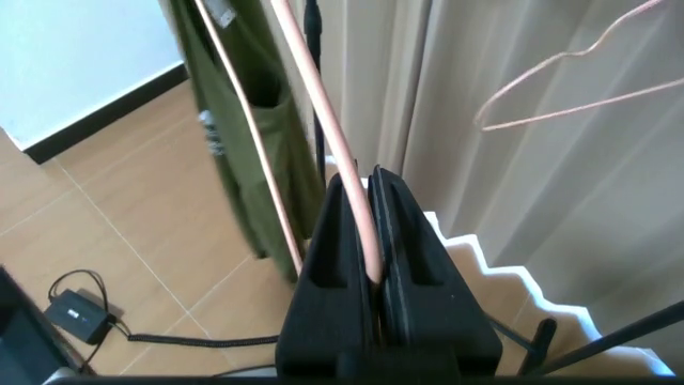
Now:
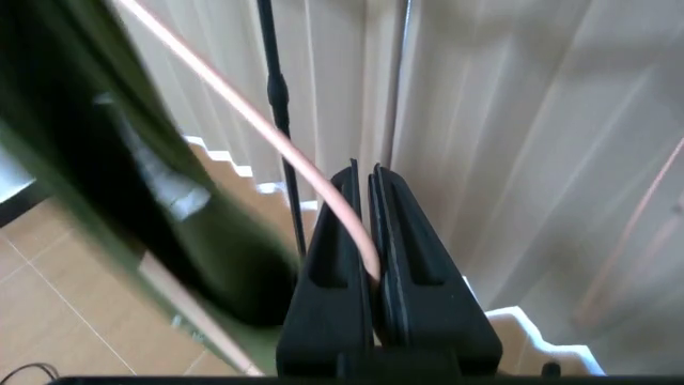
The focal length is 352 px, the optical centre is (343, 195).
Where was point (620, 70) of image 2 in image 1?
[640, 18]
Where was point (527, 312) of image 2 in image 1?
[531, 272]
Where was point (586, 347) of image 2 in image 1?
[584, 308]
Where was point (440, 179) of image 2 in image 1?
[459, 131]
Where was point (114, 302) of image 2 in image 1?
[151, 226]
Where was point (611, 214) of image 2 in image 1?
[620, 171]
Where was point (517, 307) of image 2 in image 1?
[522, 267]
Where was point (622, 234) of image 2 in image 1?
[629, 193]
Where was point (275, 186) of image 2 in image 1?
hidden
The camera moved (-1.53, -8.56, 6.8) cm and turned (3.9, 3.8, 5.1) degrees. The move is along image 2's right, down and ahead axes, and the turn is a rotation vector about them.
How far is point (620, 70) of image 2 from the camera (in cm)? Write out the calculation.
Same point in image 1: (640, 18)
Lens distortion: small
Without the rotation = (640, 18) rotated by (-3.9, -3.8, -5.1) degrees = (579, 32)
Parallax in x = 579 - 620 = -41 px
Pixels from centre = 579 - 343 = 236 px
Depth = (focal length · move right - pixels from centre · move ahead) / parallax = (352 · (-1.53) - 236 · 6.8) / (-41) = (-538.56 - 1604.8) / (-41) = -2143.36 / (-41) = 52.3 cm
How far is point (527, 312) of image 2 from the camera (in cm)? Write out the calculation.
Same point in image 1: (531, 272)
Lens distortion: small
Without the rotation = (531, 272) rotated by (-3.9, -3.8, -5.1) degrees = (512, 279)
Parallax in y = 279 - 312 = -33 px
Pixels from centre = 279 - 195 = 84 px
Depth = (focal length · move down - pixels from centre · move ahead) / parallax = (352 · (-8.56) - 84 · 6.8) / (-33) = (-3013.12 - 571.2) / (-33) = -3584.32 / (-33) = 108.6 cm
